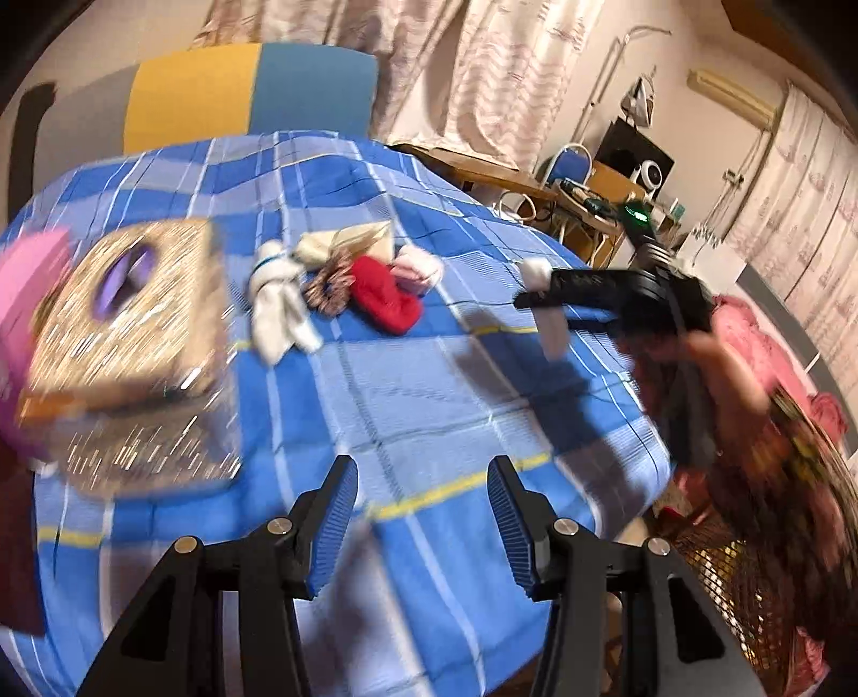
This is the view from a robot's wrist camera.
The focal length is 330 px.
Quick one: is the brown patterned scrunchie at (326, 294) under 3 cm wide?
A) No
B) Yes
A
Depth comparison between the glittery gold box and the brown patterned scrunchie at (326, 294): which is farther?
A) the glittery gold box
B) the brown patterned scrunchie
B
